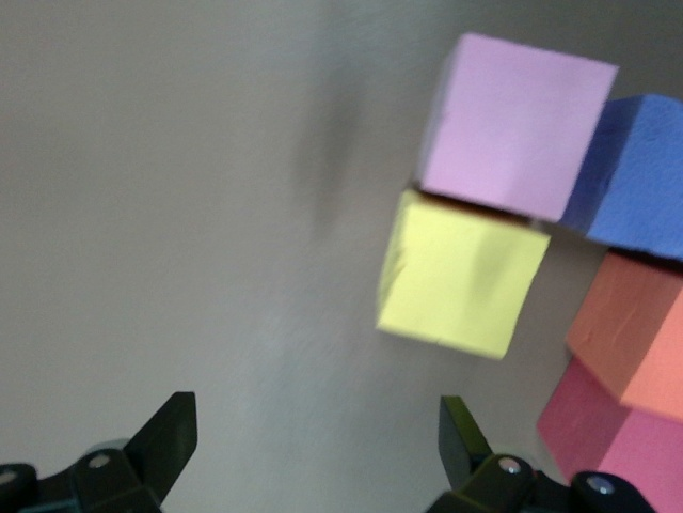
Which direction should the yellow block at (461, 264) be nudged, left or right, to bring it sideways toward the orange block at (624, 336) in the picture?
right
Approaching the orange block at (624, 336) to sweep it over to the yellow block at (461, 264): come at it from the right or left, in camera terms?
right
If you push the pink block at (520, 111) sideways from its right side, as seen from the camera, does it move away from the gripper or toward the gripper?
toward the gripper
